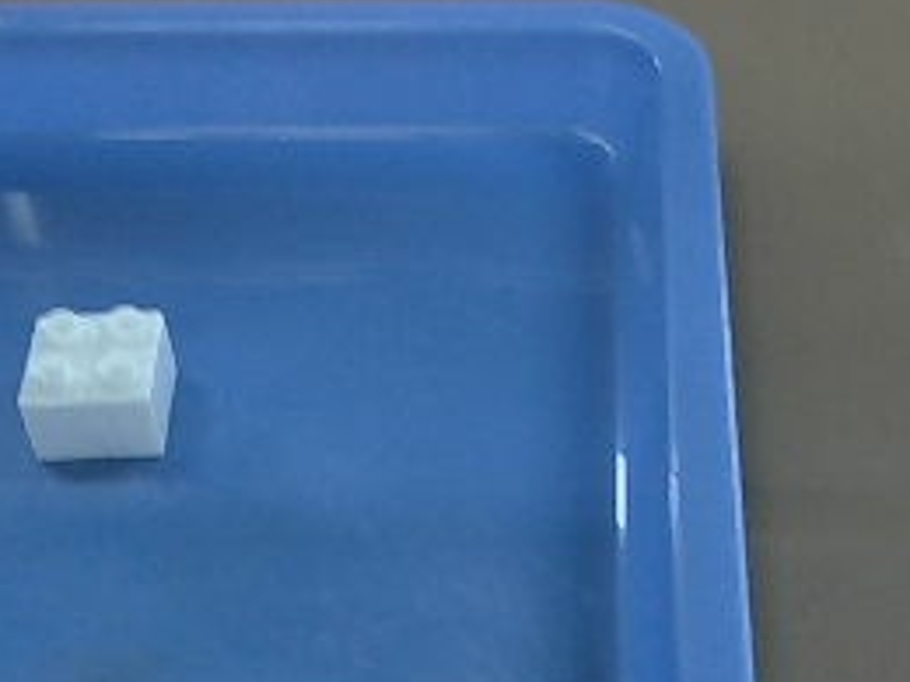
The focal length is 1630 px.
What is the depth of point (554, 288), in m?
0.44
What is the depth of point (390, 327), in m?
0.43
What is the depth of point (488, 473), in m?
0.40
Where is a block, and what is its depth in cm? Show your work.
Pixel: (103, 365)
Opposite edges: (22, 382), (173, 382)
Size in pixels = 173 - 22 = 151 px
Real size ≈ 3.6 cm
Depth = focal length · real size / size in pixels = 1630 · 3.6 / 151 = 38.9 cm
